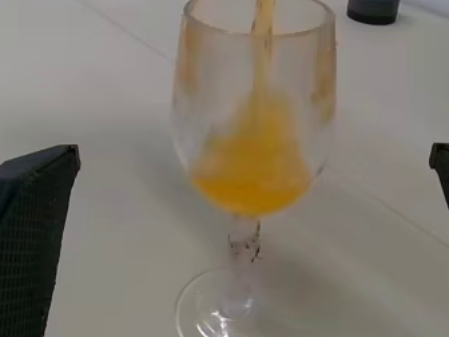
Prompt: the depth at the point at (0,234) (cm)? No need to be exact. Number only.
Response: 7

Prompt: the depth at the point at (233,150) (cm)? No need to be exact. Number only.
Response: 20

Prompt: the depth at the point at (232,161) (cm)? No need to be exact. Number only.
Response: 20

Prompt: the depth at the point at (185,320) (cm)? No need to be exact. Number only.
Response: 29

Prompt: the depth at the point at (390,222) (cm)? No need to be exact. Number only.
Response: 36

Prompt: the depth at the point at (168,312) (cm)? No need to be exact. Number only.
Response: 29

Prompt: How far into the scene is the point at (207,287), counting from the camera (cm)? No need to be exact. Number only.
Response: 31

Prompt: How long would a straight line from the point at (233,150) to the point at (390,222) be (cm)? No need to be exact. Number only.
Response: 19

